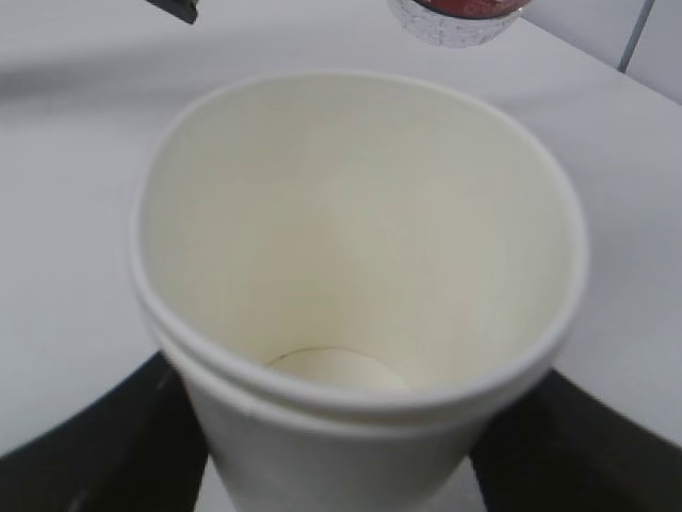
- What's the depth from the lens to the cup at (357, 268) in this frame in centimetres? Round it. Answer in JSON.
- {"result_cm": 14}
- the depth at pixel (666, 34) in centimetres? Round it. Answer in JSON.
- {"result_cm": 40}
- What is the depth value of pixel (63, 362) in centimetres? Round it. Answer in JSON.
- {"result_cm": 21}
